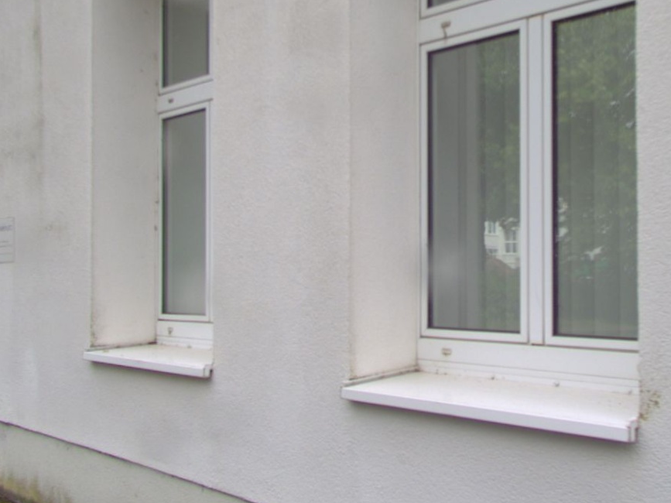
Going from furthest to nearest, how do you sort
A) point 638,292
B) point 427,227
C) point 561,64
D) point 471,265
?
point 471,265
point 427,227
point 638,292
point 561,64

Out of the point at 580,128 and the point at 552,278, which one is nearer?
the point at 552,278

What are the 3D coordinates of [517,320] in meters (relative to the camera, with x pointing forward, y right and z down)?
(3.40, 0.82, 0.30)

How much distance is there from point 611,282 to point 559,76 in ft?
3.21

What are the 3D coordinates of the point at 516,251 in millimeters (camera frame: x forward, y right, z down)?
(3410, 815, -1)

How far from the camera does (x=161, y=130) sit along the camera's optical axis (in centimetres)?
454

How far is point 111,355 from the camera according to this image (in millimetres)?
4350

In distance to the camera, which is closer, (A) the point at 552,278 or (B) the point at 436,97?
(A) the point at 552,278

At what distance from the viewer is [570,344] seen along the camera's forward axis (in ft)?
8.69

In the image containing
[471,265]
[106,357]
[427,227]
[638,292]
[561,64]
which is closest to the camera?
[561,64]

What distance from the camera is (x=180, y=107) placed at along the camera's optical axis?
446 centimetres

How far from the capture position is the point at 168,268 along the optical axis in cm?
453

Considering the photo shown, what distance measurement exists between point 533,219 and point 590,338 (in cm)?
78

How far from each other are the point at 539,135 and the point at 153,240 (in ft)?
8.40

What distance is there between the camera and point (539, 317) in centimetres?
273

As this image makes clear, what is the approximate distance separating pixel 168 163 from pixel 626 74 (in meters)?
2.64

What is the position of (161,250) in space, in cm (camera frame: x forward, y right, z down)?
(456, -100, -1)

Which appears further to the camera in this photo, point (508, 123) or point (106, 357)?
point (106, 357)

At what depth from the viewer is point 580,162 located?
3143mm

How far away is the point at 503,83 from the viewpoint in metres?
3.45

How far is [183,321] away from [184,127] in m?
1.15

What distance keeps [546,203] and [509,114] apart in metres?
0.74

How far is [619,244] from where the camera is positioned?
9.06 feet
